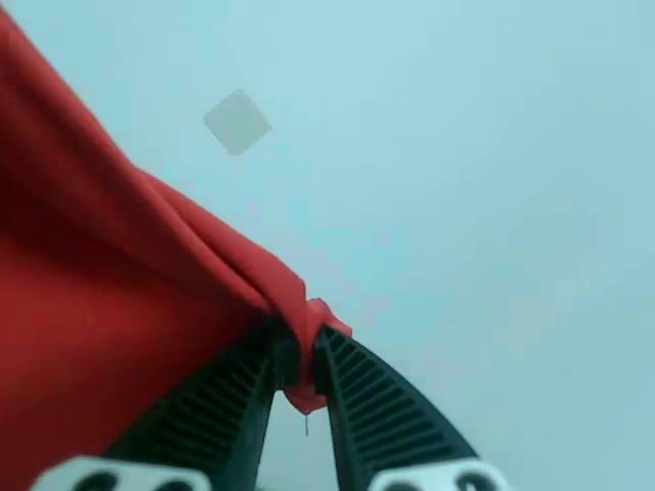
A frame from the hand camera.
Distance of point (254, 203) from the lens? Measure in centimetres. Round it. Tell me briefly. In this image, the depth of point (254, 203) is roughly 51 centimetres.
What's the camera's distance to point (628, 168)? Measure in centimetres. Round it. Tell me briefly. From the viewpoint of this photo, point (628, 168) is 45 centimetres away.
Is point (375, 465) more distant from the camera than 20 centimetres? no
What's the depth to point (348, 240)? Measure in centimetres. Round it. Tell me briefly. Along the camera's viewing axis, point (348, 240) is 50 centimetres out.
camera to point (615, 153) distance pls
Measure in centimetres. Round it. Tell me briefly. Point (615, 153) appears at a camera distance of 45 centimetres.
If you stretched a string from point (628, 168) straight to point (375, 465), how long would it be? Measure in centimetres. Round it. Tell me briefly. Point (375, 465) lies at a distance from point (628, 168) of about 48 centimetres.
